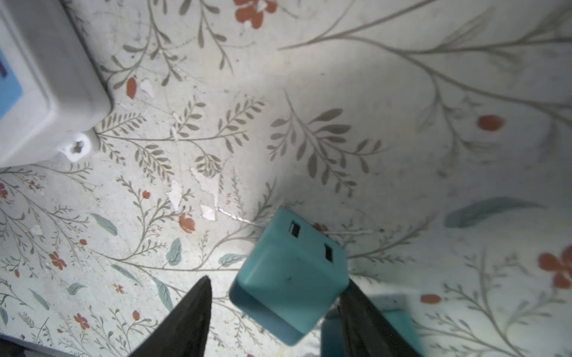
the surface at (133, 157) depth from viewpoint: 4.9 in.
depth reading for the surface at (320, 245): 3.6 in.
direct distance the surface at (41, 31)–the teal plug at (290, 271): 6.1 in.
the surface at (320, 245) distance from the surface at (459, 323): 3.0 in.
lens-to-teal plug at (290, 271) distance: 3.3 in.
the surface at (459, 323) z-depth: 3.8 in.
